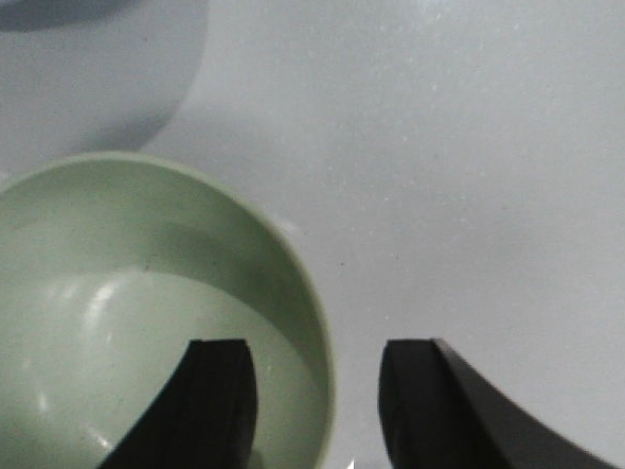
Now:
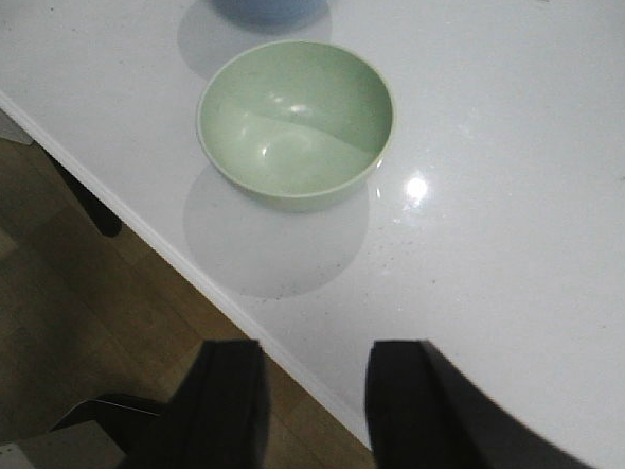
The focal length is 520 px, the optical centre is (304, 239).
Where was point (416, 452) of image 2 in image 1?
on the gripper
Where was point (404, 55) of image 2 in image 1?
[358, 58]
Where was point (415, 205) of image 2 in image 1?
hidden
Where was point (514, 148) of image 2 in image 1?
[599, 274]
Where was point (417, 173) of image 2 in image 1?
hidden
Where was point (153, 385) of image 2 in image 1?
hidden
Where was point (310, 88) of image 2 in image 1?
[160, 221]
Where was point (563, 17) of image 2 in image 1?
out of view
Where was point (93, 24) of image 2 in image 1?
out of view
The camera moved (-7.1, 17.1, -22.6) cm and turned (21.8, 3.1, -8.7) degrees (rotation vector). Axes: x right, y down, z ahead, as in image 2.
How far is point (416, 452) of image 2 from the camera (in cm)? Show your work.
Match in image 1: it moves with the camera, so can't triangulate
Depth ≈ 7.9 cm
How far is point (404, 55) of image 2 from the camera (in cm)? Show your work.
Match in image 1: (358, 58)
Lens distortion: small
Corrected for the turn = (358, 58) rotated by (-21.8, -3.1, 8.7) degrees = (338, 270)
Disparity in y = 270 - 55 = 215 px
Pixels from centre = 270 - 239 = 31 px
Depth = (focal length · move down - pixels from centre · move ahead) / disparity = (520 · 17.1 - 31 · (-22.6)) / 215 = (8892 - (-700.6)) / 215 = 9592.6 / 215 = 44.6 cm
